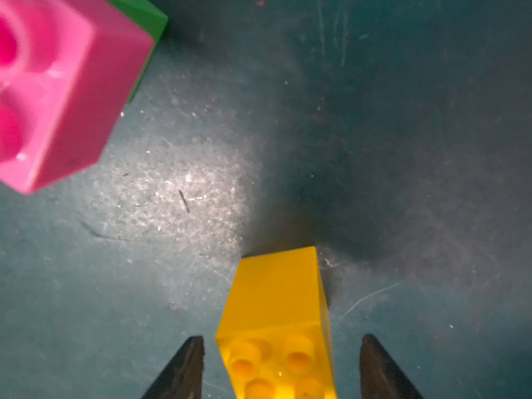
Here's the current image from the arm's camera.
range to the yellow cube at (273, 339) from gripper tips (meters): 0.019
